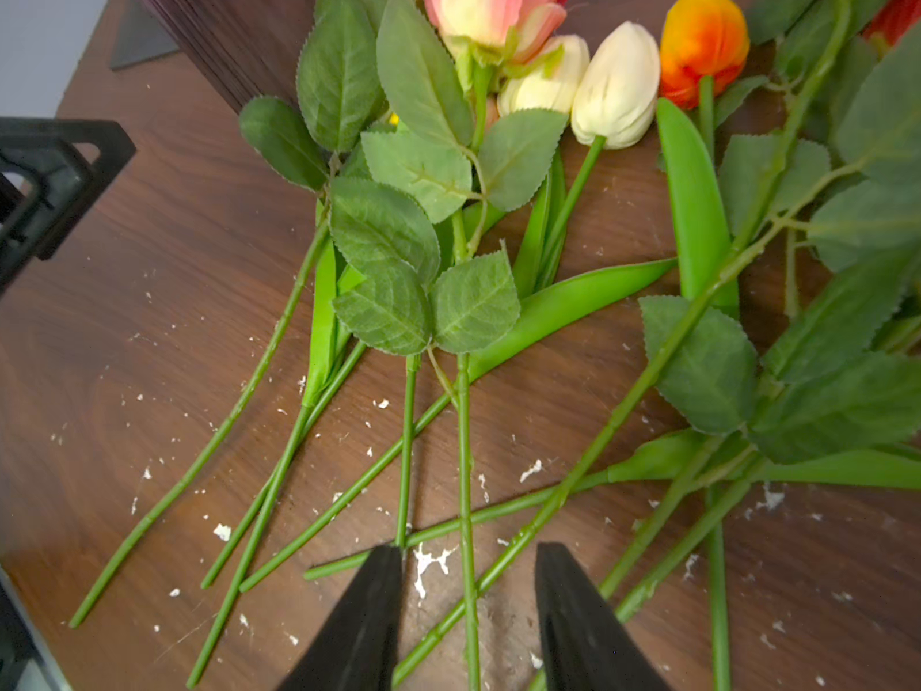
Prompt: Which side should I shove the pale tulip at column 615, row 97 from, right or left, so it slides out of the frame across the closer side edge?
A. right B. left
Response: B

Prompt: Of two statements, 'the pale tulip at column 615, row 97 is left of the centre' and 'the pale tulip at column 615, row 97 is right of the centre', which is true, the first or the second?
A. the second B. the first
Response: A

